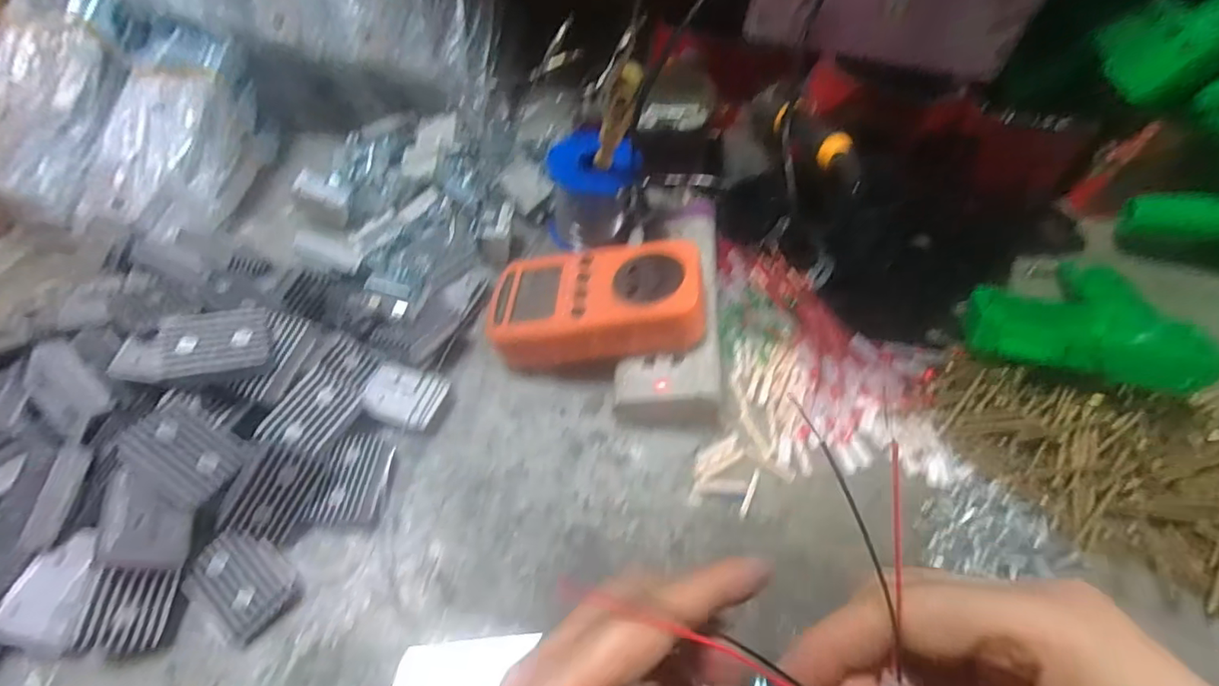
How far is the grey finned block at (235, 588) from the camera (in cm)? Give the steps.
Edge pixels: (208, 543), (277, 619)
Actual span ≈ 4.8 cm
Span in the image = √((277 − 208)² + (619 − 543)²) = 103 px
Focal length ≈ 560 px
Distance = focal length × actual span ÷ span in the image = 560 × 4.8 ÷ 103 = 26.1 cm
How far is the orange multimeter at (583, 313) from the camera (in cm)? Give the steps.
Edge pixels: (485, 322), (706, 290)
Actual span ≈ 13.6 cm
Span in the image = √((706 − 485)² + (322 − 290)²) = 223 px
Distance = focal length × actual span ÷ span in the image = 560 × 13.6 ÷ 223 = 34.2 cm
